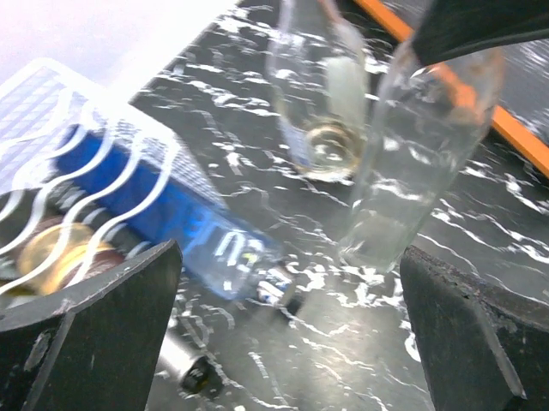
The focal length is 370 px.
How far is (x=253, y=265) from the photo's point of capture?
324mm

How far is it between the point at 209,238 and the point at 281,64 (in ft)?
0.55

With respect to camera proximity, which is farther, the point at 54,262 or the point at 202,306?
the point at 202,306

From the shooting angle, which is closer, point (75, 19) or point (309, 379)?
point (309, 379)

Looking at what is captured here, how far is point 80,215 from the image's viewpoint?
0.38 metres

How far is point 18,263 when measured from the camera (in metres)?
0.35

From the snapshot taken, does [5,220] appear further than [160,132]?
Yes

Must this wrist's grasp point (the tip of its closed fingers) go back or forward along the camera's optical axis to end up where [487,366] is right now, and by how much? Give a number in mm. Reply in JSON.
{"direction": "back", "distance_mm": 70}

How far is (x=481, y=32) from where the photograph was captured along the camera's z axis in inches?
5.11

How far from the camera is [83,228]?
0.37m

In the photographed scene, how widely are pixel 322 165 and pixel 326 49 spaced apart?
0.12 metres

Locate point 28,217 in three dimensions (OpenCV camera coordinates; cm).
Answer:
(-22.7, 1.1, 35.1)

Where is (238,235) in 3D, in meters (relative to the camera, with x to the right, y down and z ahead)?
(-0.031, 0.026, 0.334)

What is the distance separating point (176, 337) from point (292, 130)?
214mm

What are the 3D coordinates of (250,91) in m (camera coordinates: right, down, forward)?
(-0.033, -0.159, 0.518)

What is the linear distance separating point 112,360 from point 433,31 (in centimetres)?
15.4

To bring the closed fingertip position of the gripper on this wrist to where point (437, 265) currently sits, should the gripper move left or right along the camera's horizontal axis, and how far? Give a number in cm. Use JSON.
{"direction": "right", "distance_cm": 4.6}

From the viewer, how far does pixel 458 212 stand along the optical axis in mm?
369

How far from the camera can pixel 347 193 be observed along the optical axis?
407 mm

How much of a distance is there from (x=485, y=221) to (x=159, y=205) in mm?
320

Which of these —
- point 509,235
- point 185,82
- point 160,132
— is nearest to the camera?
point 160,132

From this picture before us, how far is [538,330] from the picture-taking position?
0.06m

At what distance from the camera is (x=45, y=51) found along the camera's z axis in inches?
18.66

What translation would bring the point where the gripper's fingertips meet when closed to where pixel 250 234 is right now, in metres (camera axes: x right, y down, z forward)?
(-0.026, 0.007, 0.187)

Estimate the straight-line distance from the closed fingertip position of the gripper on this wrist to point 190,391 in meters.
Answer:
0.21

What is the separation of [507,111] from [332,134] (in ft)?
0.73

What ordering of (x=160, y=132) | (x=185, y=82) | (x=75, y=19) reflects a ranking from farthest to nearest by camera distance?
(x=185, y=82) > (x=75, y=19) > (x=160, y=132)
